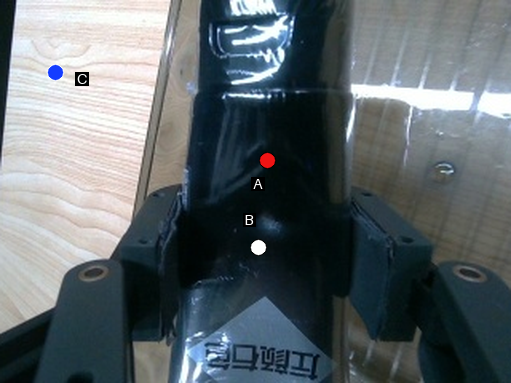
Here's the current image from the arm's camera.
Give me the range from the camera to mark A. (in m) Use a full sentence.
The photo places mark A at a depth of 0.076 meters.
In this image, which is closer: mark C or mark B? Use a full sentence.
Of mark C and mark B, the shallower in depth is mark B.
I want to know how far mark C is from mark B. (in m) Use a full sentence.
The 3D distance between mark C and mark B comes to 0.248 meters.
